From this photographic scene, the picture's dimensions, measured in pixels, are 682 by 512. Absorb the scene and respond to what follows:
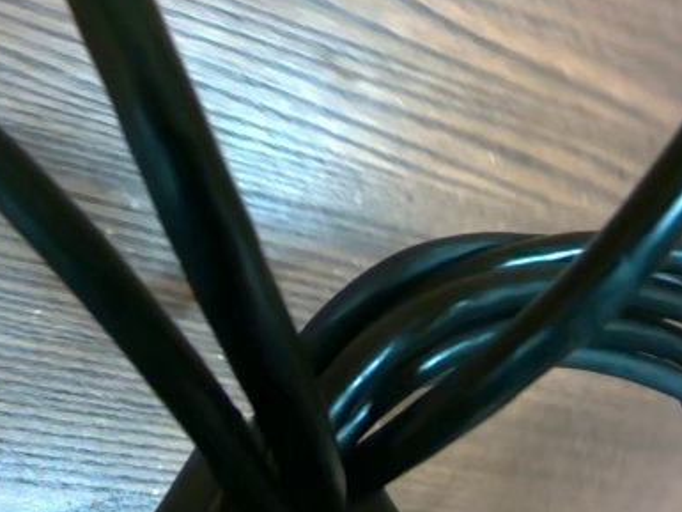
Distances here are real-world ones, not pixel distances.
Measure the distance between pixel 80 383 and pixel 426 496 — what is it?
4.49 inches

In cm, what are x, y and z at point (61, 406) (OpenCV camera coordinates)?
(-7.4, 4.0, 14.7)

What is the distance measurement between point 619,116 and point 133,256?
17.2 cm

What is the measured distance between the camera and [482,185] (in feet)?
0.626

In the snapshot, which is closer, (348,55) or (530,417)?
(348,55)

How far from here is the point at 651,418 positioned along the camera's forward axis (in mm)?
225

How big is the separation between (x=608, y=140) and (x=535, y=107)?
3.3cm

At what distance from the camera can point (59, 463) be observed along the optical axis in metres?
0.148

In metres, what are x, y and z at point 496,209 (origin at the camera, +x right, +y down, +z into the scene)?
(0.050, -0.015, 0.193)

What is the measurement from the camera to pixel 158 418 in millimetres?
157

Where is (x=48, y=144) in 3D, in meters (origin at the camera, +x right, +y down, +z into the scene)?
(-0.075, -0.029, 0.141)

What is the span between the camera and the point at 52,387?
0.146 m

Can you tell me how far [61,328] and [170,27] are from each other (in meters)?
0.086

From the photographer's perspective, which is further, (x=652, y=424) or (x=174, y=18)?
(x=652, y=424)

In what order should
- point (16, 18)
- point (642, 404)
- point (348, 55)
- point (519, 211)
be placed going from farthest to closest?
point (642, 404) > point (519, 211) > point (348, 55) > point (16, 18)

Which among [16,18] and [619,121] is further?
[619,121]

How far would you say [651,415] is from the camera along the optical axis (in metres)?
0.225

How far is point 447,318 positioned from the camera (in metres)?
0.102

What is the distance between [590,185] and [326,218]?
0.099 m

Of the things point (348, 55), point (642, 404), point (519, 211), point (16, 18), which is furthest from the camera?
point (642, 404)

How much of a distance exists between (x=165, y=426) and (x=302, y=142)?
8.9 cm

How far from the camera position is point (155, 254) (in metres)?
0.153

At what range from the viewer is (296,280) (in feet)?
0.555
